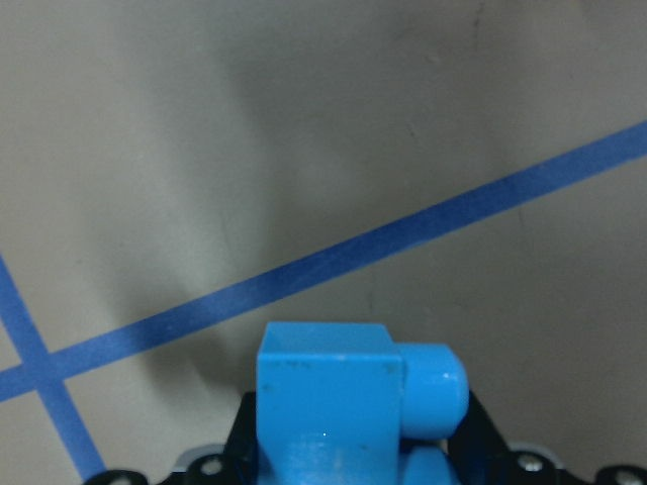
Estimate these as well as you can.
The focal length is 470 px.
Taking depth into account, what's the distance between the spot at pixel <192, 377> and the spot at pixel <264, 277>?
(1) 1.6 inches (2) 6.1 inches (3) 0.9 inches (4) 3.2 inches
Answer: 1
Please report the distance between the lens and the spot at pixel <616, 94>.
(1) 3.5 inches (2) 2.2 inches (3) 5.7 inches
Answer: 3
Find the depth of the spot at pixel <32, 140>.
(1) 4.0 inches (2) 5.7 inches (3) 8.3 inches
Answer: 2
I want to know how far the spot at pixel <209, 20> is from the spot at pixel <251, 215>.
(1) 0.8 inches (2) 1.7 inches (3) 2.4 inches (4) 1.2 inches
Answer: 3
